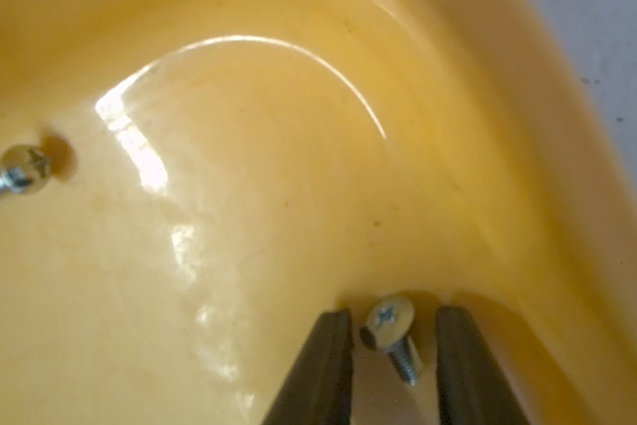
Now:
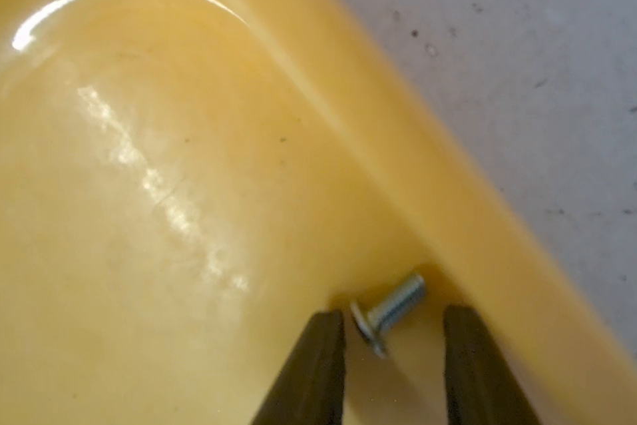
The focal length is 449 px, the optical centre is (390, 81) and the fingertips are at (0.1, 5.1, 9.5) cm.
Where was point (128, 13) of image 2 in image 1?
[258, 72]
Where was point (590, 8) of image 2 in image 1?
out of view
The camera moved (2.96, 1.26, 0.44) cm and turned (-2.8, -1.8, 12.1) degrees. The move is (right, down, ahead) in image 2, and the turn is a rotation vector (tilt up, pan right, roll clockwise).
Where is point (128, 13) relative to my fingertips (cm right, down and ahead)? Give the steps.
Same point in image 1: (258, 72)
Lens distortion: small
Without the rotation = (258, 72) rotated by (2.8, 1.8, -12.1) degrees = (272, 77)
Disparity in x = 272 - 128 = 144 px
Pixels from centre = 272 - 390 = -118 px
Depth = (focal length * move right - pixels from centre * move ahead) / disparity = (449 * 2.96 - (-118) * 0.44) / 144 = (1329.04 - (-51.92)) / 144 = 1380.96 / 144 = 9.6 cm
Right of the camera = (x - centre x) * depth / focal length = (128 - 390) * 9.6 / 449 = -5.6 cm
Down from the camera = (y - centre y) * depth / focal length = (13 - 81) * 9.6 / 449 = -1.5 cm
From the fingertips = (right, down, depth) - fingertips = (-5.6, -1.5, 9.6) - (0.1, 5.1, 9.5) = (-5.7, -6.6, 0.1) cm
Between the fingers? no
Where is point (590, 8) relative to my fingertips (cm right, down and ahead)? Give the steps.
Same point in image 1: out of view, so can't triangulate
Depth by eye ≈ 9.8 cm
Right of the camera = (x - centre x) * depth / focal length = (590 - 390) * 9.8 / 449 = 4.4 cm
Down from the camera = (y - centre y) * depth / focal length = (8 - 81) * 9.8 / 449 = -1.6 cm
From the fingertips = (right, down, depth) - fingertips = (4.4, -1.6, 9.8) - (0.1, 5.1, 9.5) = (4.3, -6.7, 0.3) cm
Between the fingers? no
